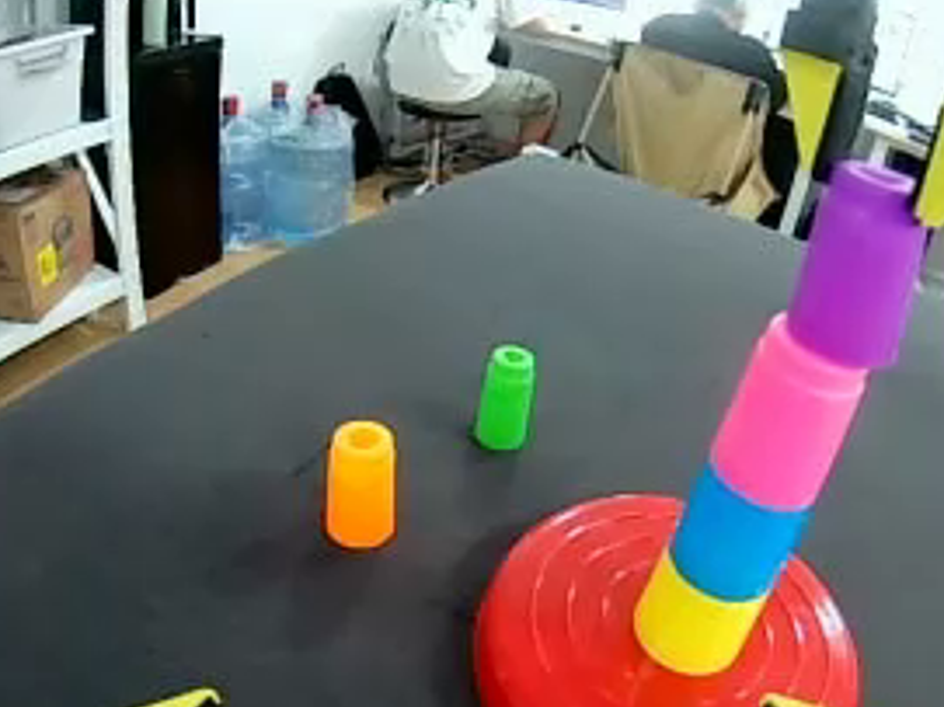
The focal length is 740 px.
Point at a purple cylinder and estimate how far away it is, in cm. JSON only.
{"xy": [865, 245], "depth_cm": 17.4}
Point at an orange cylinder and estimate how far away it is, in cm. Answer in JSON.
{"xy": [364, 454], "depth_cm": 31.1}
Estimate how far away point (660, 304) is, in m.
0.586
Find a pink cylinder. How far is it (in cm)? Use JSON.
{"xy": [795, 402], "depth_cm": 20.6}
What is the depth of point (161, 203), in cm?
169.9
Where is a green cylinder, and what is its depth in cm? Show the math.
Position in the image: (510, 370)
Edges: (498, 450), (513, 347)
Size in the image = sqrt((513 - 498)^2 + (450 - 347)^2) = 104 px
Actual size ≈ 5.7 cm
Distance from the camera = focal length * actual size / size in the image = 740 * 5.7 / 104 = 40.6 cm
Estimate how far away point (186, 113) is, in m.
1.637
